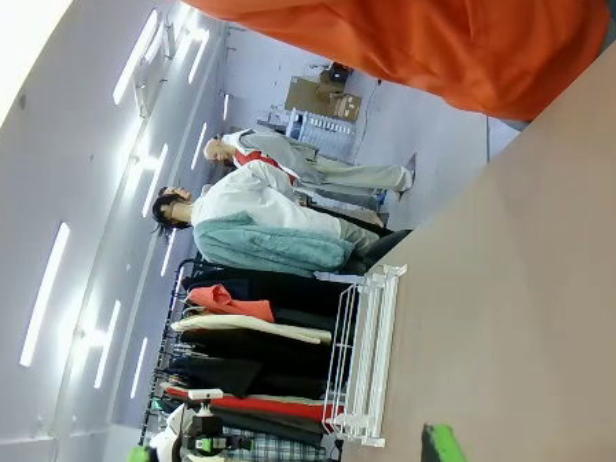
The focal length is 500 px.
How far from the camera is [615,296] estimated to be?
0.421 meters

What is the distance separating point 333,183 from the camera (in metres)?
3.136

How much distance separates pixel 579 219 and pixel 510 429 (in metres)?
0.262

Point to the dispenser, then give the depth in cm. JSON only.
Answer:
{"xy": [365, 348], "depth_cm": 114.3}

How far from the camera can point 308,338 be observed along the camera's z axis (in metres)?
1.646

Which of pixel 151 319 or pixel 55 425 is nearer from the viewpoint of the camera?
pixel 55 425

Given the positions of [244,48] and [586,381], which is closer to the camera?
[586,381]

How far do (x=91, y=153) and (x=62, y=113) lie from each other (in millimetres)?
535

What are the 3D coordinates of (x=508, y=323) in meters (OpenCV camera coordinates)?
(0.262, 0.118, 0.607)

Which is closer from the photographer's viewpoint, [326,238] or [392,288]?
[392,288]

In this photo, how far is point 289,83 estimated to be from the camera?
5586mm

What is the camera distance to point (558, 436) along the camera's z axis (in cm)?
44.3

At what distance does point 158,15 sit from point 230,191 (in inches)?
106.22

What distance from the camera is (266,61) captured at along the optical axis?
217.63 inches

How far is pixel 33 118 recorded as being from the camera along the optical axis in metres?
2.546

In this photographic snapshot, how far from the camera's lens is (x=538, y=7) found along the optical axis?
556 mm

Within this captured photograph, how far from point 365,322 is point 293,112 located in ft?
14.522

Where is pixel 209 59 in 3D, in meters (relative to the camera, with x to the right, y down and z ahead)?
(-1.098, -1.946, 5.342)
